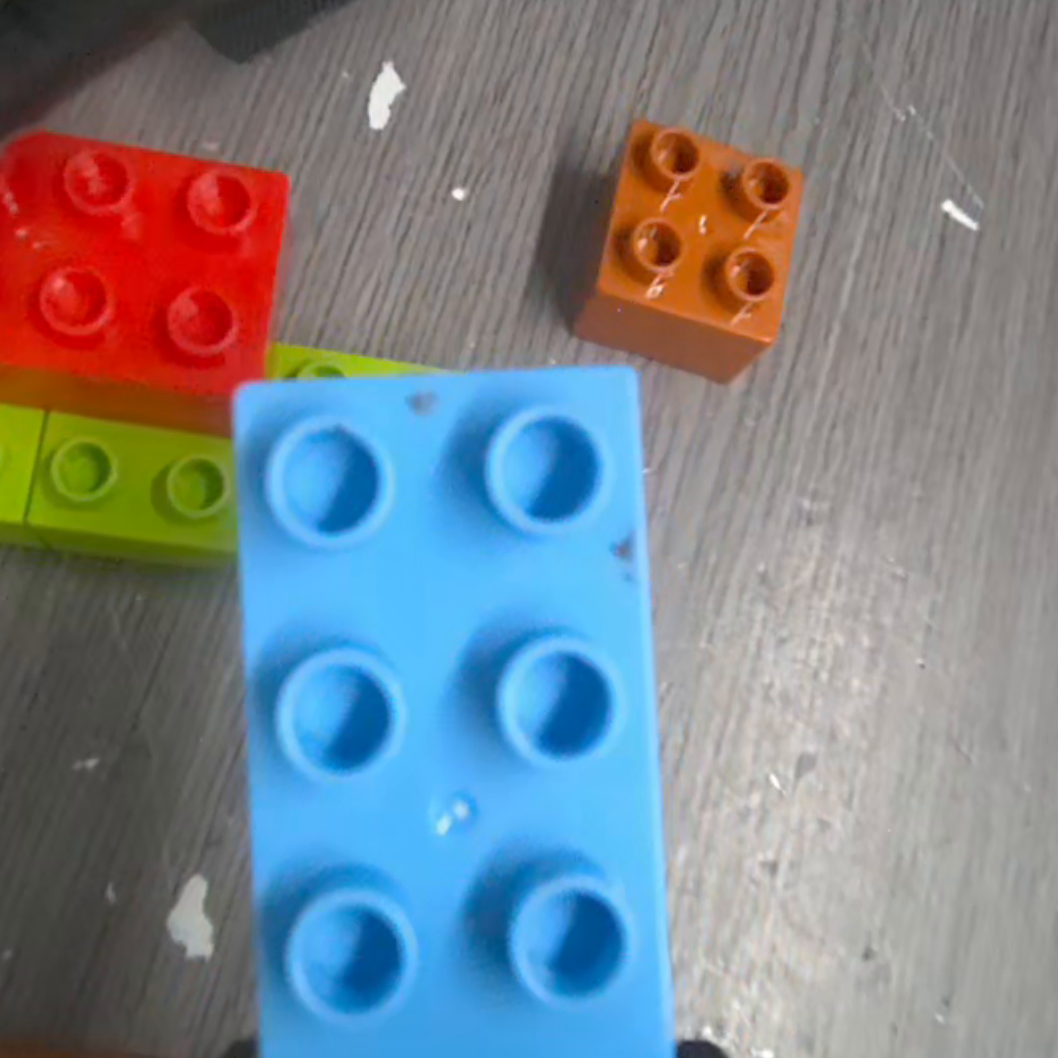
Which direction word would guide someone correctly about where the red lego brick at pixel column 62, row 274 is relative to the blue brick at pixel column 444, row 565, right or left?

Left.

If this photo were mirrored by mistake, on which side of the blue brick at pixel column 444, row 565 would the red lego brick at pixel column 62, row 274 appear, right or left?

Right.

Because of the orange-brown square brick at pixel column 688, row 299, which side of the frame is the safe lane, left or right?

Left.

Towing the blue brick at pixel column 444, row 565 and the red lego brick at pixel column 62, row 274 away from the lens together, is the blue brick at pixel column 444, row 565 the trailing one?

Yes.

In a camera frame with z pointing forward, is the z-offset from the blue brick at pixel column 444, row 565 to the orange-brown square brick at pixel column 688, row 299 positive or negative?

Positive.

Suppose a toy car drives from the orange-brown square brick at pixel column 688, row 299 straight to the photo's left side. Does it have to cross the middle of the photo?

Yes.

